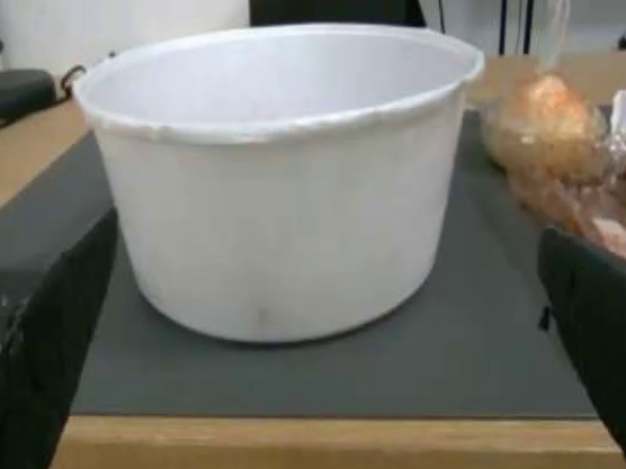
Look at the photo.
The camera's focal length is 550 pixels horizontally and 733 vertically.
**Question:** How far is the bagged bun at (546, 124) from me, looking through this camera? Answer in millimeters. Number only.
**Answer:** 414

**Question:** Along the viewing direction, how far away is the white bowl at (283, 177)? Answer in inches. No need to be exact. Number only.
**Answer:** 9

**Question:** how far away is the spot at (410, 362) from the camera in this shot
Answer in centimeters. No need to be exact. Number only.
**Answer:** 27

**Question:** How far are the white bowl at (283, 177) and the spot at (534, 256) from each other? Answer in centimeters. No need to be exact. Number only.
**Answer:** 19

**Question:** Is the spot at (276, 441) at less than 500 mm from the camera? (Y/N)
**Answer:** Y

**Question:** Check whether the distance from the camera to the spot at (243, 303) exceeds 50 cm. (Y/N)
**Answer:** N

